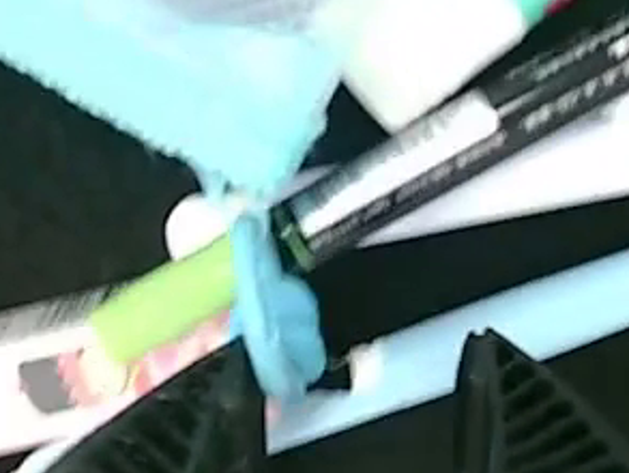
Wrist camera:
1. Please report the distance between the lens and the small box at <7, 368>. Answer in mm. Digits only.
139
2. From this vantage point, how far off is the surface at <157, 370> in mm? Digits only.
139
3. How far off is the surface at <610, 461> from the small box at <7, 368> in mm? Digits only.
83
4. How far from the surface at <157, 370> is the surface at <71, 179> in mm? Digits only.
31
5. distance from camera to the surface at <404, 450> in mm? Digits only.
160
